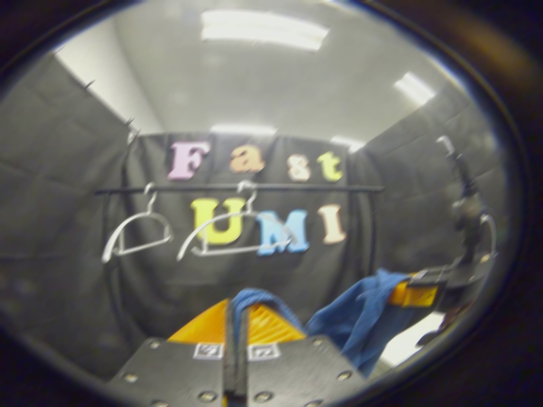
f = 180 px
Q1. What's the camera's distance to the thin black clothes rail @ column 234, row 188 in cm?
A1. Its depth is about 48.6 cm.

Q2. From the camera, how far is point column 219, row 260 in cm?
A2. That's 94.0 cm.

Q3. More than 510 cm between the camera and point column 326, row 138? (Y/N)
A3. N

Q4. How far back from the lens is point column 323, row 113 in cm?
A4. Around 232.9 cm.

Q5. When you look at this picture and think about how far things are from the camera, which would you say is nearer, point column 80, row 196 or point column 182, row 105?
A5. Point column 80, row 196, I think.

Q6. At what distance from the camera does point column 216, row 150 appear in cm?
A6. Close to 124.9 cm.

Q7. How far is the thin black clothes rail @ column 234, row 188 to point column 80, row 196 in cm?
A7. They're about 88.4 cm apart.

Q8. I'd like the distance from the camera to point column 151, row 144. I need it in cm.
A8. Estimated at 112.0 cm.

